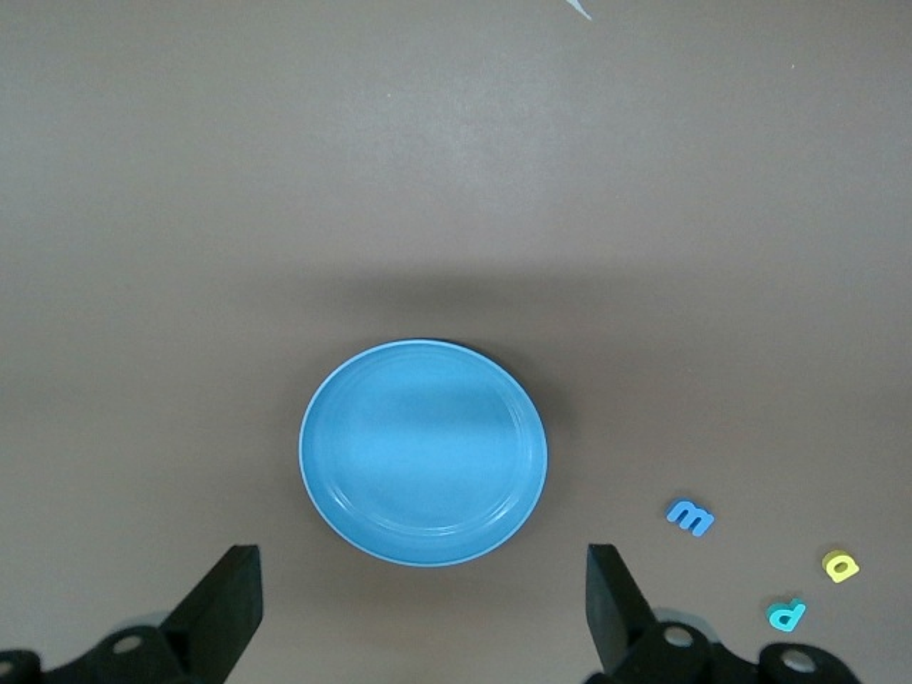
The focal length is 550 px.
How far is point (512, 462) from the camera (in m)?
0.455
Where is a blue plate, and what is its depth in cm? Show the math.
Location: (425, 449)
Endpoints: (299, 453), (546, 453)
Size in the image = 546 − 299 = 247 px
Real size ≈ 19.7 cm
Distance from the camera = focal length × real size / size in the image = 550 × 19.7 / 247 = 43.9 cm
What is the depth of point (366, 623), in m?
0.511
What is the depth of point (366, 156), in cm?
40.5
